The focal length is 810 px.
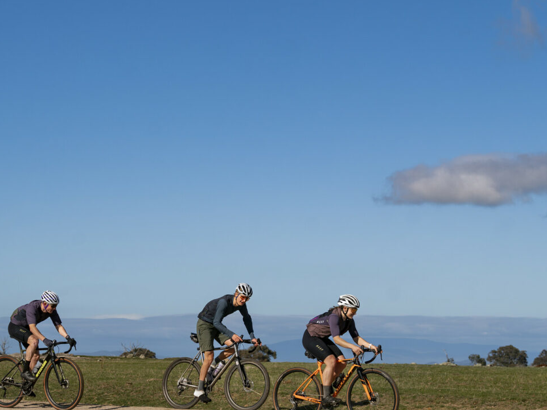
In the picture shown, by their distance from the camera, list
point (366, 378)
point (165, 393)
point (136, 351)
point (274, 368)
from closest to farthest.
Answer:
1. point (366, 378)
2. point (165, 393)
3. point (274, 368)
4. point (136, 351)

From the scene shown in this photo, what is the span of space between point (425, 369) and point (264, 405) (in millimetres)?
8590

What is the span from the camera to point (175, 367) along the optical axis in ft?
52.8

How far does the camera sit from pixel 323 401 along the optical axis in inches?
532

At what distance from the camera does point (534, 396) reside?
1714 centimetres

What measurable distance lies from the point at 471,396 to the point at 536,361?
5251 cm

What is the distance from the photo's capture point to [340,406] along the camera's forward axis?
50.7 ft

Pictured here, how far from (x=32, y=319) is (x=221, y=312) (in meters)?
3.77

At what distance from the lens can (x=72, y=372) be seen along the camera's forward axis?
50.1 ft

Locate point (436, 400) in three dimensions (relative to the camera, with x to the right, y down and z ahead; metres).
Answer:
(3.30, 3.99, 16.51)

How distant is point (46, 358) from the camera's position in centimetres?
1557

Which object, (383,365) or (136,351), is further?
(136,351)

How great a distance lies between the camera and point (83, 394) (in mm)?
18407

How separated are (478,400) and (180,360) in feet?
20.1

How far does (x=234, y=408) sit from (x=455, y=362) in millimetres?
14911

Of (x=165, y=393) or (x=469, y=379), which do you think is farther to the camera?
(x=469, y=379)

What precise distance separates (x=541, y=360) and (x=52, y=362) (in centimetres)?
6034

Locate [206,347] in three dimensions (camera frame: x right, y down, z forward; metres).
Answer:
(-1.28, 2.73, 15.34)

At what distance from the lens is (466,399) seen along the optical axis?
16644mm

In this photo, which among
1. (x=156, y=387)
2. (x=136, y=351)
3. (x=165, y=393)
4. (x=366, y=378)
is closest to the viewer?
(x=366, y=378)

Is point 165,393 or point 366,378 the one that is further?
point 165,393

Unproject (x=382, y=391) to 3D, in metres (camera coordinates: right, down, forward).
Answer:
(1.88, 3.22, 13.96)

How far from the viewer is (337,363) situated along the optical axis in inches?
531
